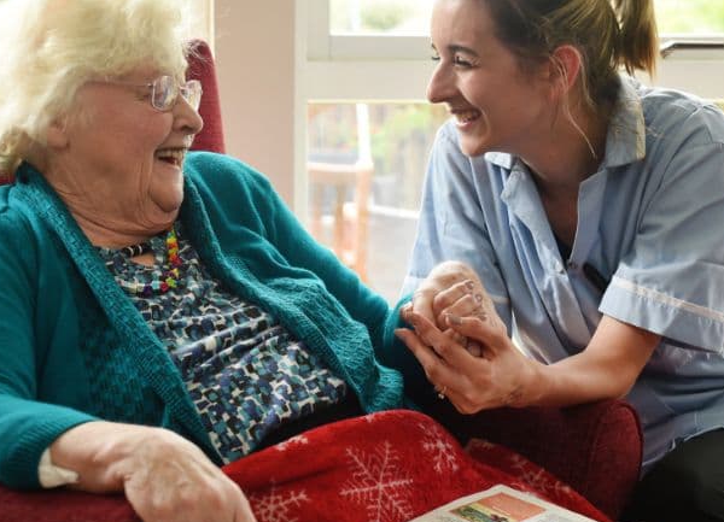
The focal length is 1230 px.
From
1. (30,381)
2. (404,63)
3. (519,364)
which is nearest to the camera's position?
(30,381)

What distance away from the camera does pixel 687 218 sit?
182 cm

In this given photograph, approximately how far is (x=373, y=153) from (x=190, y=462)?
1572 millimetres

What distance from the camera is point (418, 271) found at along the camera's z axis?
2.01 metres

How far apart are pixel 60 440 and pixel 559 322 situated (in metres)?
0.96

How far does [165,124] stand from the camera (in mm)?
1642

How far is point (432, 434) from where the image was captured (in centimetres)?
159

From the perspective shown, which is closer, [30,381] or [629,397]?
[30,381]

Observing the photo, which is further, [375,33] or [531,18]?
[375,33]

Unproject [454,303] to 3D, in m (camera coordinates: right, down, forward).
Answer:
(0.13, 0.06, 1.73)

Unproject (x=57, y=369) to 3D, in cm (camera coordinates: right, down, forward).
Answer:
(-37, 13, 148)

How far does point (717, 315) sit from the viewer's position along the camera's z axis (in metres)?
1.80

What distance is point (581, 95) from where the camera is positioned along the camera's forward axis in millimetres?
1886

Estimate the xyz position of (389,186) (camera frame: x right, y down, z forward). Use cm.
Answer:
(6, -16, 269)

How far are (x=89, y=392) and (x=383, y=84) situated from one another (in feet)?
3.99

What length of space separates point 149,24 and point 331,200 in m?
1.05

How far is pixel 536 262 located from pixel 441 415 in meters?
0.30

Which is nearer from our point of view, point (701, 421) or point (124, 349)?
point (124, 349)

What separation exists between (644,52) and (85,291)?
944 millimetres

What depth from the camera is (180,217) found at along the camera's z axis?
175cm

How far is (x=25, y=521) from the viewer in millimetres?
1113

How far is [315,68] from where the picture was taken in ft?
8.21

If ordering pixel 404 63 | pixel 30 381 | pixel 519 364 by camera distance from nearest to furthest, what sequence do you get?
pixel 30 381, pixel 519 364, pixel 404 63
